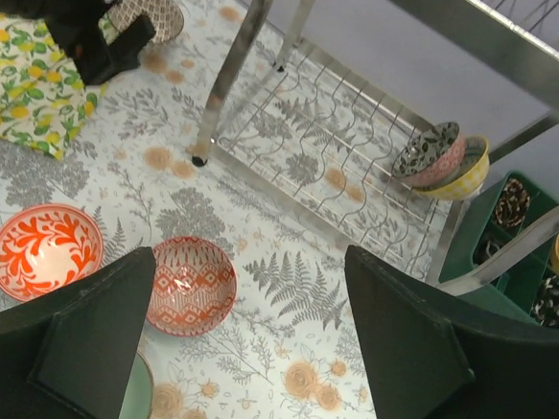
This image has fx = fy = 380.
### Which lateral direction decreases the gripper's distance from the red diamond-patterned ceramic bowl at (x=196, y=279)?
Left

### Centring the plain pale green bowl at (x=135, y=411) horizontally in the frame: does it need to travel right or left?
Right

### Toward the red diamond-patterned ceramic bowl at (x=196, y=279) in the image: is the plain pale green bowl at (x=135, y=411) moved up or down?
Up

